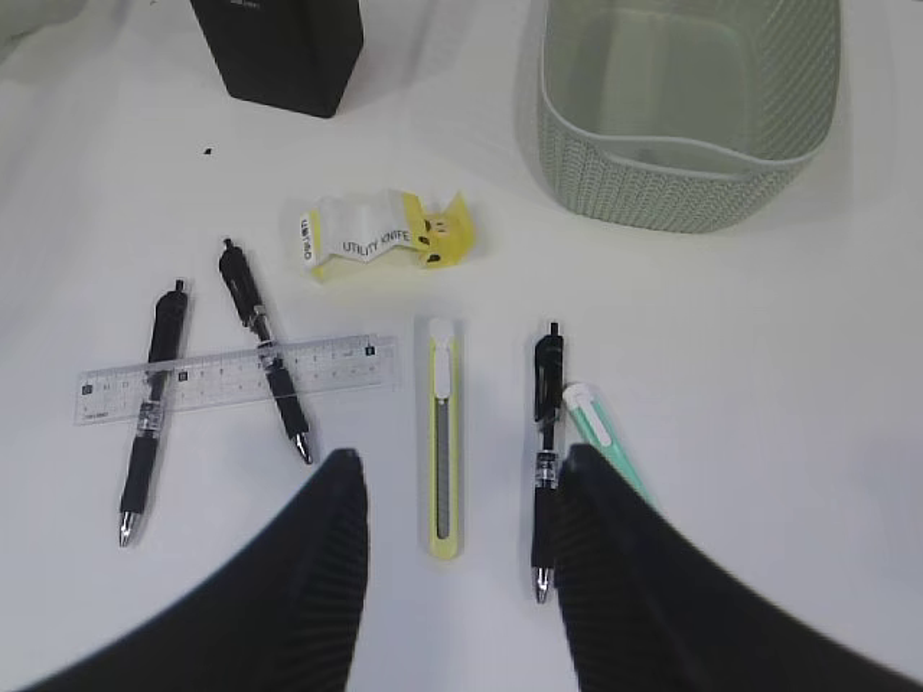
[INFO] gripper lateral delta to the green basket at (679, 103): right by 16 centimeters
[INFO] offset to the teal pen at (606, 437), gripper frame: right by 8 centimeters, down by 13 centimeters and forward by 21 centimeters
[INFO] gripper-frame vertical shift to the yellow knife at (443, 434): down by 14 centimeters
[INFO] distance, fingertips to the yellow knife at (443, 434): 25 centimeters
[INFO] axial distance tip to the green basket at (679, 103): 38 centimeters
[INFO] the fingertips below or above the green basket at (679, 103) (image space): below
